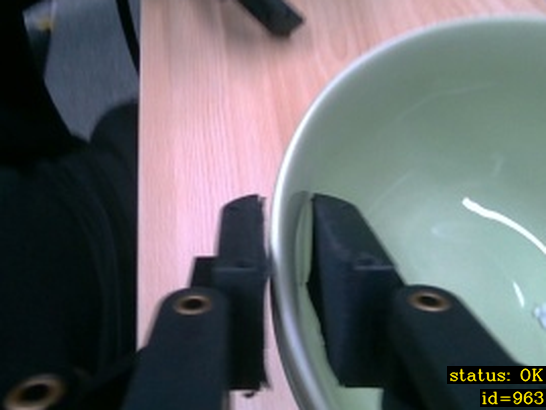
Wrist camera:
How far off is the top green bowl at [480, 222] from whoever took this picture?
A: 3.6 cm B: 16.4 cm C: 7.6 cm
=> B
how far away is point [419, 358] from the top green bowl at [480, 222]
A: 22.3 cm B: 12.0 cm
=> B
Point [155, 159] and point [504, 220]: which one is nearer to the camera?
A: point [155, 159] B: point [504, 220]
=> B
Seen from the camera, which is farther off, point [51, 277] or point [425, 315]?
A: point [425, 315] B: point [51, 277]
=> B
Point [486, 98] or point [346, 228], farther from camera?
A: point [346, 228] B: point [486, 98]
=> B
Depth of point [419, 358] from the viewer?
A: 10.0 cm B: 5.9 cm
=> B
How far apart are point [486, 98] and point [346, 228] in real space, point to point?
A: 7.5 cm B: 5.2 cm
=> A
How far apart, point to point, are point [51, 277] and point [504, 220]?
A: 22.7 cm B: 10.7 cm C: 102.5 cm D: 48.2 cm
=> A
